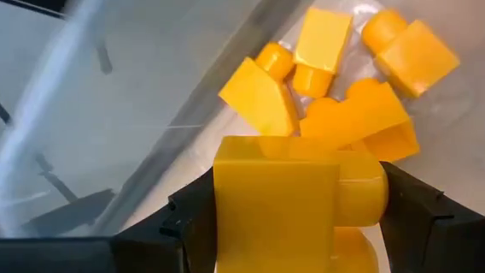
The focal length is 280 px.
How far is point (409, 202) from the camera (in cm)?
7.3
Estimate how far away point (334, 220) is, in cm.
8.5
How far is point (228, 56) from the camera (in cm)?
23.8
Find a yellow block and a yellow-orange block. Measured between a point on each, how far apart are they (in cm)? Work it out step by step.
Yellow block: pixel (326, 30), depth ~ 18.2 cm
Yellow-orange block: pixel (415, 59), depth ~ 16.1 cm
Offset in the image plane ~ 5.3 cm
Depth offset = 18.2 - 16.1 = 2.1 cm
Distance = sqrt(offset in the image plane**2 + depth offset**2) = sqrt(5.3**2 + 2.1**2) = 5.7 cm
